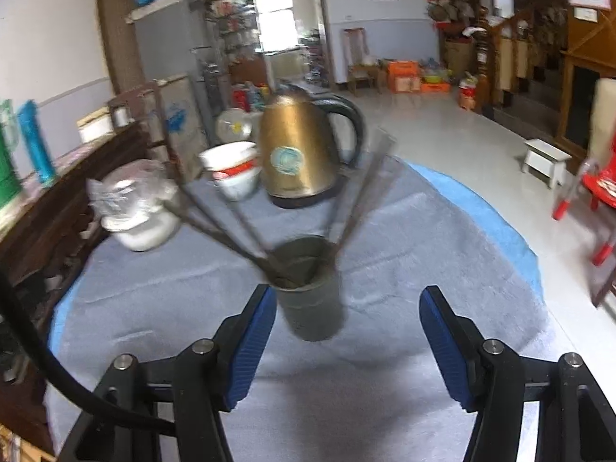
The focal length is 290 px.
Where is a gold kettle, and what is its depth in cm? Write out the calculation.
Location: (302, 162)
Edges: (294, 207), (319, 96)
Apparent span = sqrt((319 - 294)^2 + (207 - 96)^2) = 114 px
True span: about 21.3 cm
Distance from the camera = focal length * true span / apparent span = 290 * 21.3 / 114 = 54.2 cm
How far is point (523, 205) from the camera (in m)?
1.439
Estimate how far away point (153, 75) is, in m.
2.219
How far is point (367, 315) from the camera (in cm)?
33.8
